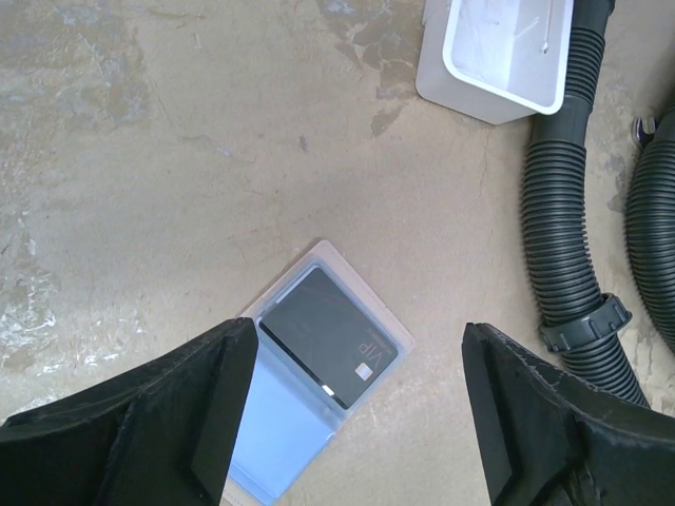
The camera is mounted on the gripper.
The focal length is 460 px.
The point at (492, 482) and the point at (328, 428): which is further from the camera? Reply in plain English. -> The point at (328, 428) sits farther back.
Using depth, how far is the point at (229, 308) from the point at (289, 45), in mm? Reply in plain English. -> About 185 millimeters.
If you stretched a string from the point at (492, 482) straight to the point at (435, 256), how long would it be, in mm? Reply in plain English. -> About 244 millimeters.
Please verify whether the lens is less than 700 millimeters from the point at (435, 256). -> yes
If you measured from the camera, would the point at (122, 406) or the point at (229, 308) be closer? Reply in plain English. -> The point at (122, 406), by the look of it.
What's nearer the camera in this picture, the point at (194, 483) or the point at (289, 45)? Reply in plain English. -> the point at (194, 483)
